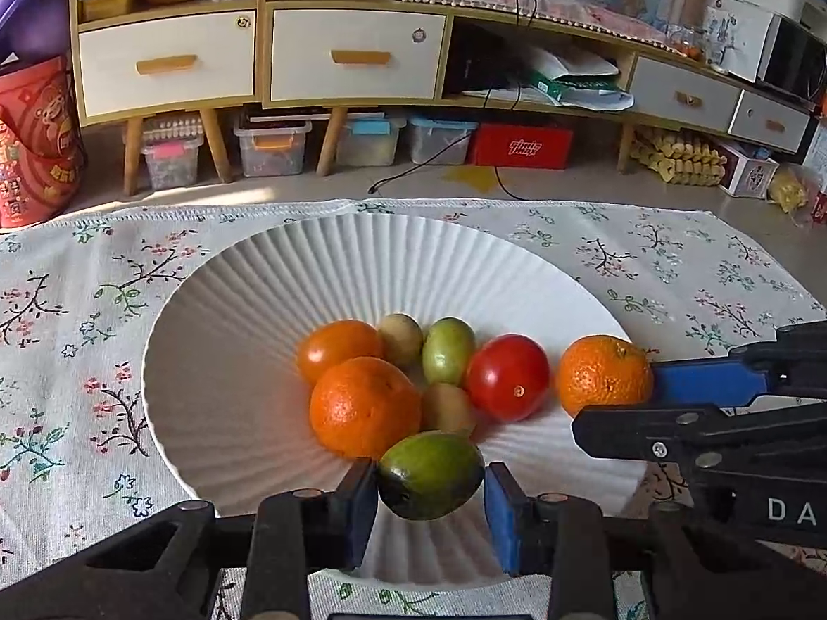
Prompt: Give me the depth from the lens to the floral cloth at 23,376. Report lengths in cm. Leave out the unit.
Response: 20.4

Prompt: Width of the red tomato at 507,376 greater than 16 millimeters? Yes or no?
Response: Yes

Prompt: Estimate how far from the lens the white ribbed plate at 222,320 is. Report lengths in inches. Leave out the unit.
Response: 8.5

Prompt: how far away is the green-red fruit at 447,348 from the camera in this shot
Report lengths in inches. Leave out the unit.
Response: 9.0

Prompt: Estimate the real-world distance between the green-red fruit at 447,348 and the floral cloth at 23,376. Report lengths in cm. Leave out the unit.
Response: 21.2

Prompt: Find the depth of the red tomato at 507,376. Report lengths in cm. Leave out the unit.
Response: 20.3

